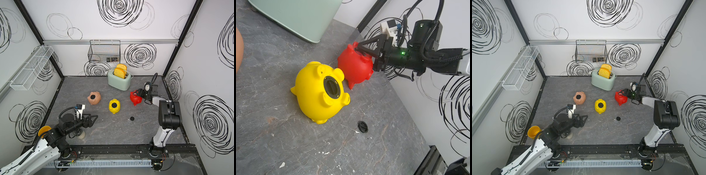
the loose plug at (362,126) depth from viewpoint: 16 inches
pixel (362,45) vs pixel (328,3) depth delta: 3 inches
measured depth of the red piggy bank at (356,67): 17 inches
